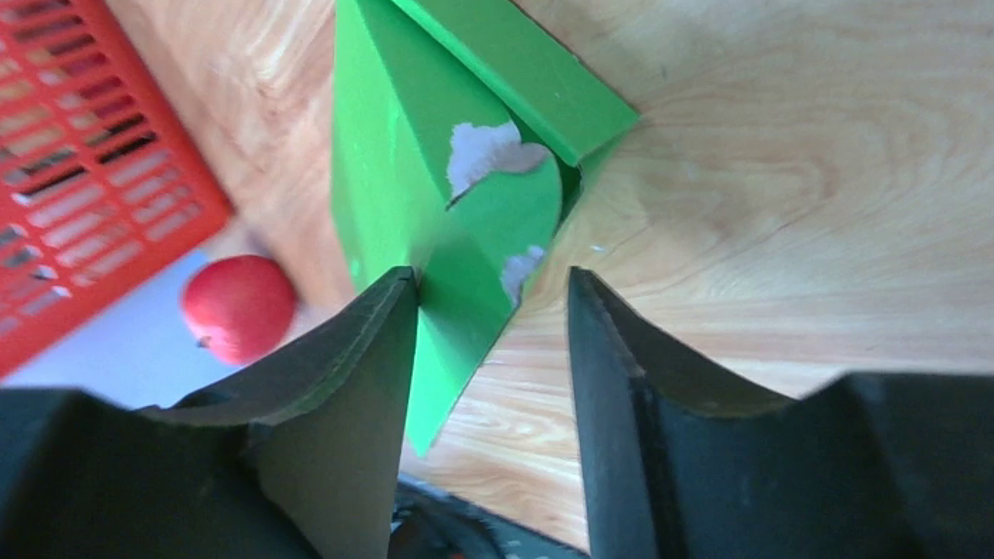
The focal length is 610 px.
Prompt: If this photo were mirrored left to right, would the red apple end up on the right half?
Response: Yes.

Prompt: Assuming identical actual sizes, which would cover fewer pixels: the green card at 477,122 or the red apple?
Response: The red apple.

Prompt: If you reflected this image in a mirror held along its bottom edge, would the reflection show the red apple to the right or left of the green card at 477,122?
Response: Left.

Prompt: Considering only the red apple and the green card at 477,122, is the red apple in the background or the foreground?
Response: The background.

